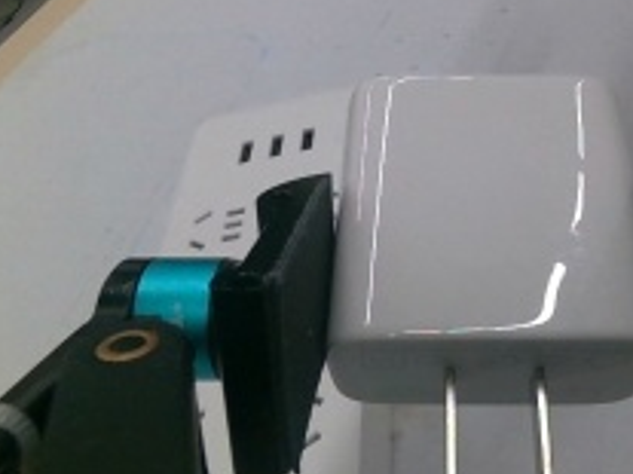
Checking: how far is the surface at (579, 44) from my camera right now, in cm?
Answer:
about 30.2 cm
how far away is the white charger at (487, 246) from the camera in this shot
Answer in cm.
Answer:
about 8.3 cm
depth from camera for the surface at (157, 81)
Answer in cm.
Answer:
about 41.7 cm
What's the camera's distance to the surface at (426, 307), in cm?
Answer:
about 7.9 cm
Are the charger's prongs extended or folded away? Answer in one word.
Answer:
Extended
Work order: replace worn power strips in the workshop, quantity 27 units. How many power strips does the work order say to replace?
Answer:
The work order says to replace 27 units.
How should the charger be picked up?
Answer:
By its sides, keeping clear of the prongs.
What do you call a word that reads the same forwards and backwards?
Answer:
A word that reads the same in both directions is called a palindrome.
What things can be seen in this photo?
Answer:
A white charger with two metal prongs, a white power strip with sockets, and a black gripper with a teal ring are on or above a pale surface.
